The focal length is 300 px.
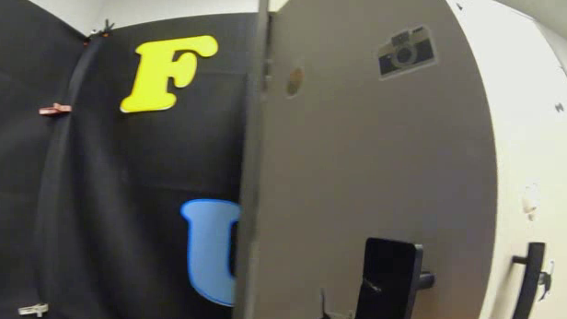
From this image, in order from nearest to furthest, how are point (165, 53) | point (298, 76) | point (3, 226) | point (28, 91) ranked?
point (298, 76)
point (3, 226)
point (28, 91)
point (165, 53)

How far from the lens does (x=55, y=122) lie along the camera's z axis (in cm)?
78.5

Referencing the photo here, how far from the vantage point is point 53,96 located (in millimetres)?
772

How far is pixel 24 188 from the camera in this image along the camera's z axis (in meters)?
0.627

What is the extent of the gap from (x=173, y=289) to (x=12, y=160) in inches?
26.28

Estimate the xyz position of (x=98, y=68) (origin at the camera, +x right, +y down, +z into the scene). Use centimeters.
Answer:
(-64.3, -42.4, 89.0)

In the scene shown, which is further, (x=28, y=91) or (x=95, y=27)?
(x=95, y=27)

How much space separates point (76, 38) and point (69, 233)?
85.8cm

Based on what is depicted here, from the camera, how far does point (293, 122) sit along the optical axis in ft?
1.031

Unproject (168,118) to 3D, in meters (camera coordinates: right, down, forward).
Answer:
(-0.336, -0.153, 0.837)

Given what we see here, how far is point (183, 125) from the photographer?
830mm

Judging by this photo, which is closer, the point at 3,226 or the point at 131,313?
the point at 3,226

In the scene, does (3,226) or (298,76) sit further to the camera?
(3,226)

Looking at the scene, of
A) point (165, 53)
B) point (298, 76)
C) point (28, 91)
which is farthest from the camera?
point (165, 53)

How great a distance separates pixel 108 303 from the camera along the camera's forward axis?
0.685 m

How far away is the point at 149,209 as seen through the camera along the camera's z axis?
771mm

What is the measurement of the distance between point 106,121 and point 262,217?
2.526ft

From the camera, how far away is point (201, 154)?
0.808m

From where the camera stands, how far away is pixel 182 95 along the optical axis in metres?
0.856

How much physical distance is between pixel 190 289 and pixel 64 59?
1026 millimetres

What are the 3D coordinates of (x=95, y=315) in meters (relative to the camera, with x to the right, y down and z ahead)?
(-0.587, 0.526, 0.654)

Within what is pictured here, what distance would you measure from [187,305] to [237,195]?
0.390 m

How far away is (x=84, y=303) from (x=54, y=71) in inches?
35.95
